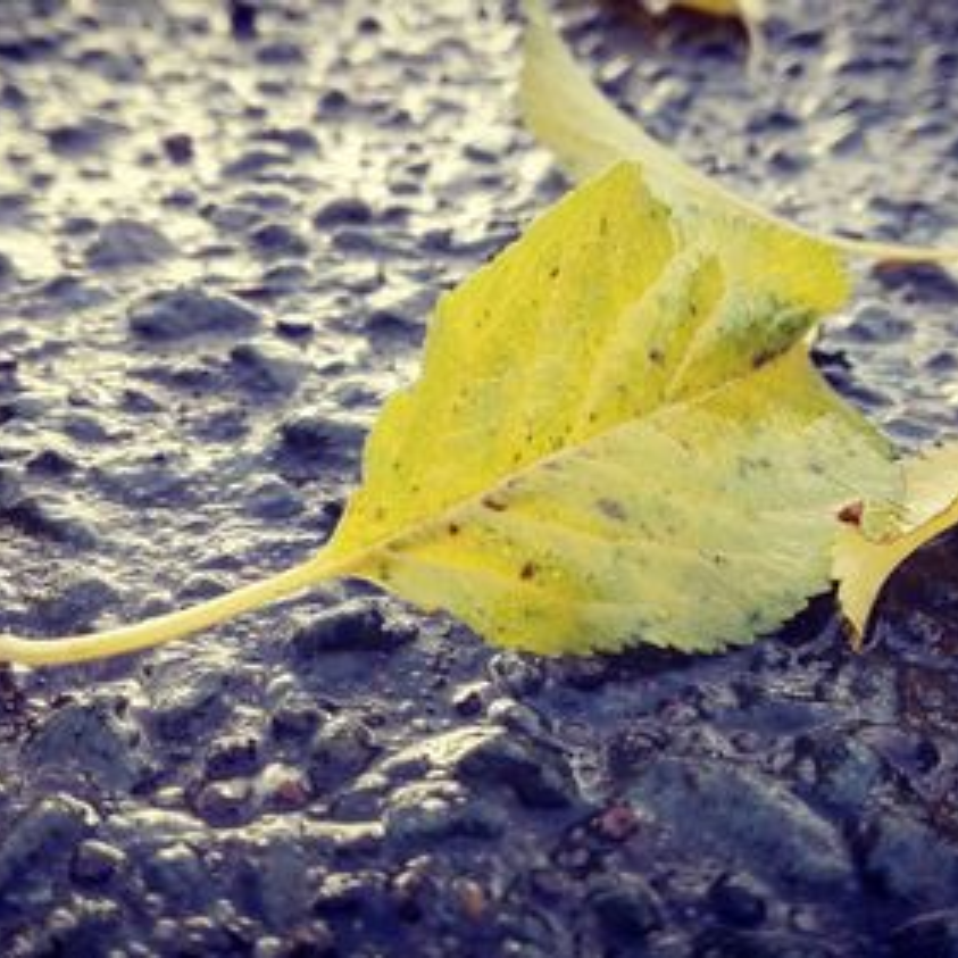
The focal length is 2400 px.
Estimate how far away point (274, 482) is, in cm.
18.8
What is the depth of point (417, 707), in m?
0.164
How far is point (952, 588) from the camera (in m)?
0.173
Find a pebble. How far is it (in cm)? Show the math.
Pixel: (748, 823)
Edges: (642, 775), (854, 874)
Size in pixels = sqrt((854 - 642)^2 + (874 - 775)^2) = 234 px
Real size ≈ 1.5 cm
Distance from the camera = focal length * real size / size in pixels = 2400 * 1.5 / 234 = 15.4 cm
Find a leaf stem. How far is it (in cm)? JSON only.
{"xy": [148, 629], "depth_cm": 16.8}
